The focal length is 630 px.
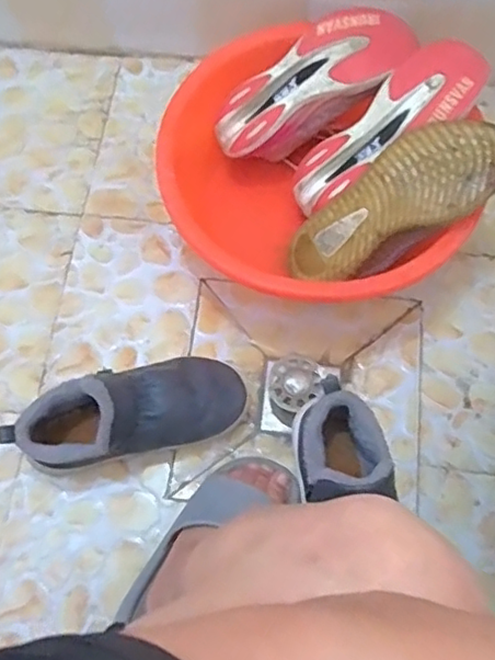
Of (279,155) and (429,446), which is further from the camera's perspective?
(279,155)

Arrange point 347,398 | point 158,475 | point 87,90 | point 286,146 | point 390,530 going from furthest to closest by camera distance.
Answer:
1. point 87,90
2. point 286,146
3. point 158,475
4. point 347,398
5. point 390,530

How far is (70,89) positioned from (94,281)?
0.323m

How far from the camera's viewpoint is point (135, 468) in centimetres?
76.7

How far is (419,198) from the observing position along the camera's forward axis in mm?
713

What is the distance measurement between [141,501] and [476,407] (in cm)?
42.4

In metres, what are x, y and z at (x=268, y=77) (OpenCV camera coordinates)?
(0.027, -0.322, 0.810)

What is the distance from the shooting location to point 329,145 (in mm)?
798

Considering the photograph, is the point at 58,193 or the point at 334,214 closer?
the point at 334,214

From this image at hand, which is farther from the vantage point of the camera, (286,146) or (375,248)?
(286,146)

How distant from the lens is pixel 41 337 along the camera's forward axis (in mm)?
827

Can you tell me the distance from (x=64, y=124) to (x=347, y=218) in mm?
466

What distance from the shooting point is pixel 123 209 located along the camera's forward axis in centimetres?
88.4

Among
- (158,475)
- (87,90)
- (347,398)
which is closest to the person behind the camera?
(347,398)

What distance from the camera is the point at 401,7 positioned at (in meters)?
0.827

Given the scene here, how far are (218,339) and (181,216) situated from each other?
0.575 ft

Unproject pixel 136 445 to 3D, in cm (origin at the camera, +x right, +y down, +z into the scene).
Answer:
(-12.7, 13.2, 72.4)

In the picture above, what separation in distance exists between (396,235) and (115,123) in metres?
0.469

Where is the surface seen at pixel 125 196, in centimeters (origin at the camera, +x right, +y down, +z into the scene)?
(-17.2, -18.8, 89.1)

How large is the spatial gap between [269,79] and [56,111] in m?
0.344

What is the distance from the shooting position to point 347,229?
758mm

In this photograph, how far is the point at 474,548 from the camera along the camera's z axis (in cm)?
71.9

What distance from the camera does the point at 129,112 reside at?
95.0 centimetres
